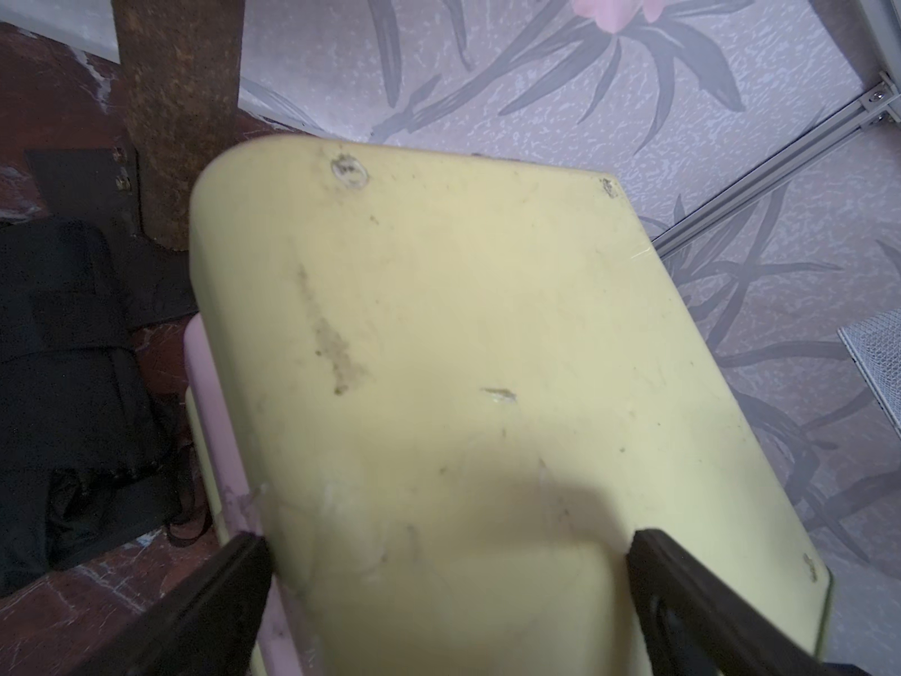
Question: How far is the fingertip position from the brown post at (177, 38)? I need it in m. Digits only.
Answer: 0.224

